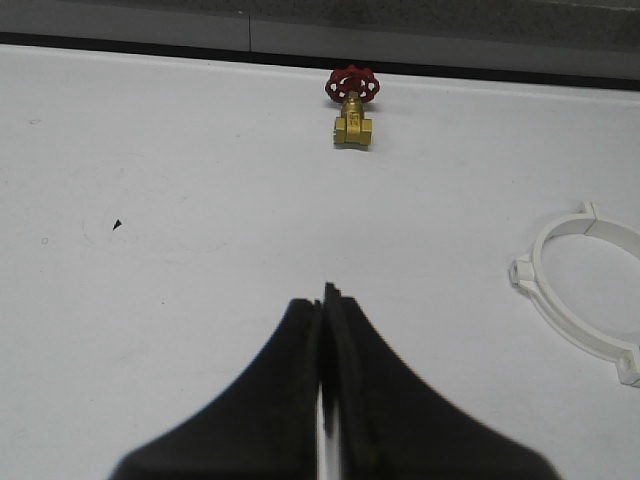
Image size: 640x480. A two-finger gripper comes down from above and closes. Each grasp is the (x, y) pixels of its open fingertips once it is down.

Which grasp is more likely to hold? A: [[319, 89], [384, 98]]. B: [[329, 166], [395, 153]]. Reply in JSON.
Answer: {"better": "A", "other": "misses"}

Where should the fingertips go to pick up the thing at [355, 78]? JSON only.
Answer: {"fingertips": [[329, 111], [373, 113]]}

